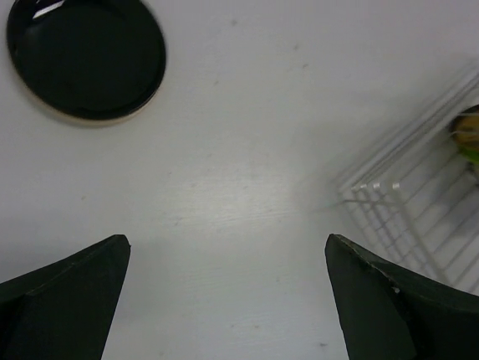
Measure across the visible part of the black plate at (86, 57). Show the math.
Real span ≈ 14.3 cm
Edges: (12, 61), (165, 61)
Apparent span = 165 - 12 = 153 px
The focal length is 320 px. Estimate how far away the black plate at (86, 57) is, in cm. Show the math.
Distance = focal length × real span / apparent span = 320 × 14.3 / 153 = 29.9 cm
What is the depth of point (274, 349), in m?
0.39
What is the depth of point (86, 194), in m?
0.33
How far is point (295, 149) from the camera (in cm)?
41.1
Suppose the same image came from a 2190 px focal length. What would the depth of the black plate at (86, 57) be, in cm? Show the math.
Distance = focal length × real span / apparent span = 2190 × 14.3 / 153 = 204.7 cm
